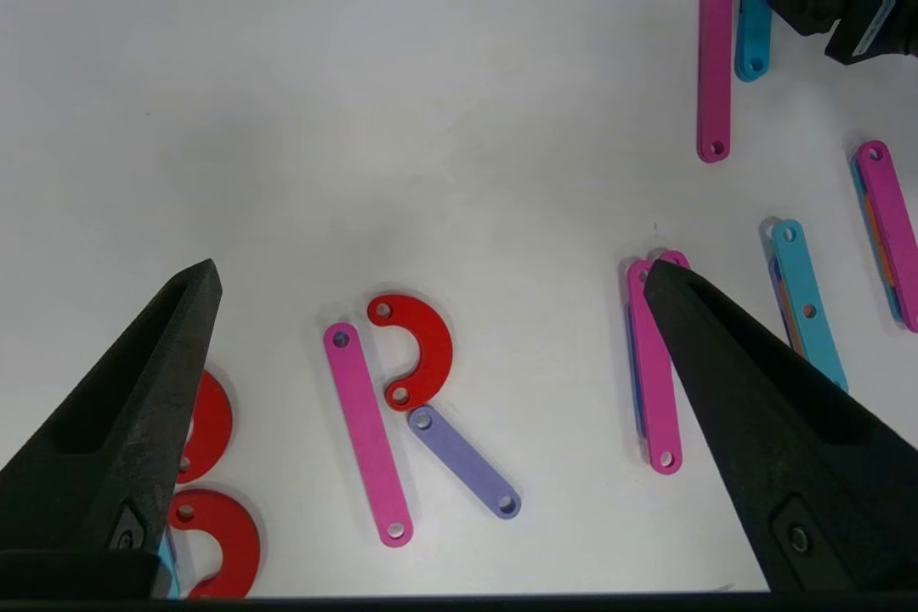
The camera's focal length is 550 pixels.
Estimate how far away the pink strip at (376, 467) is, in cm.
31.3
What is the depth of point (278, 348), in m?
0.320
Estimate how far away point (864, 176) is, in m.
0.356
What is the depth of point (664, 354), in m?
0.333
